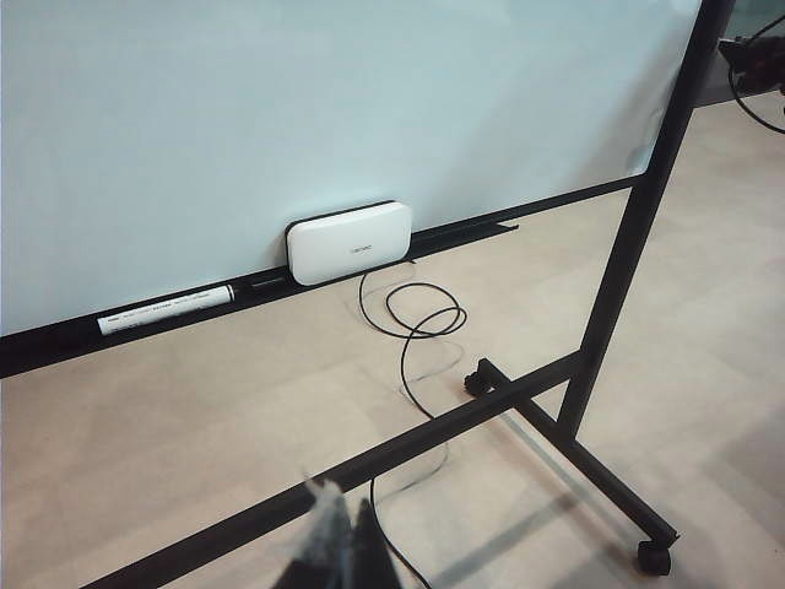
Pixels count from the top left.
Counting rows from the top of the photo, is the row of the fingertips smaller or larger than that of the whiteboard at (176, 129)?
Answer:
larger
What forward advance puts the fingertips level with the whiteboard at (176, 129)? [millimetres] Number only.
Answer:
360
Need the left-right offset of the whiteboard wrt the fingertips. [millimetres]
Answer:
164 to the left
